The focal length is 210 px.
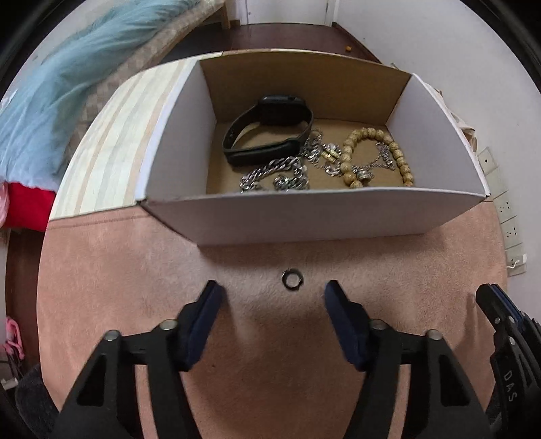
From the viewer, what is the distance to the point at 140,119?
0.596 feet

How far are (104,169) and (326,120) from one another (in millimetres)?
230

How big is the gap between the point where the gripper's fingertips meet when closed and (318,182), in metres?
0.08

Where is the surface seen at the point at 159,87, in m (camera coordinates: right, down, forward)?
(-0.156, -0.195, 0.204)

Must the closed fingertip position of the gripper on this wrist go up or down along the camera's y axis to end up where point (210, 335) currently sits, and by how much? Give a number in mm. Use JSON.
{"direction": "down", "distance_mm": 33}

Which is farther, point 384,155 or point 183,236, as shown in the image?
point 384,155

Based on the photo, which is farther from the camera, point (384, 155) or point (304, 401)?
point (384, 155)

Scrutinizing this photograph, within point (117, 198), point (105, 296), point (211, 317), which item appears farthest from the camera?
point (117, 198)

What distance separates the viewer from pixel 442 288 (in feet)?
0.40

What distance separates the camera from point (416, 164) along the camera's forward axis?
0.447 ft

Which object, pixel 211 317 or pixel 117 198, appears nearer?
pixel 211 317

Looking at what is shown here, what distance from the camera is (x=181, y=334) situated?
6.9 centimetres

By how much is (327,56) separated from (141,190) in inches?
5.82

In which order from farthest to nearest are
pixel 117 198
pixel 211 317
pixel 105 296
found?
1. pixel 117 198
2. pixel 105 296
3. pixel 211 317

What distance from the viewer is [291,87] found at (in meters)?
0.14

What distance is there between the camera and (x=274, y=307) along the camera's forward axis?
12.1 centimetres

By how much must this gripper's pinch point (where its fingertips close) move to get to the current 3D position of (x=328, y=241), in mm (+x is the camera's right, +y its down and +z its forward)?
(38, -26, 4)

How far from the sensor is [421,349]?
0.188ft

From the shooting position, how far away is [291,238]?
0.414 feet

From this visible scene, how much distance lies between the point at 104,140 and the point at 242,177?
0.20m

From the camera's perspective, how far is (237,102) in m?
0.15

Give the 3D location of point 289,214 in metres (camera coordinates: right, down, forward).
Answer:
(0.007, -0.006, 0.085)

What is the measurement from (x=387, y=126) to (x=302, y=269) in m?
0.16

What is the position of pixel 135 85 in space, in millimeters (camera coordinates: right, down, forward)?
(-218, -229, 215)

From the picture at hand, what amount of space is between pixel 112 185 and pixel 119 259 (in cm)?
7.7

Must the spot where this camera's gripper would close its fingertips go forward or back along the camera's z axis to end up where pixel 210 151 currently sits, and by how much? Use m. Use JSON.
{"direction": "forward", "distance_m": 0.021}

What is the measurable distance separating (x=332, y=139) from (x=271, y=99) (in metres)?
0.06
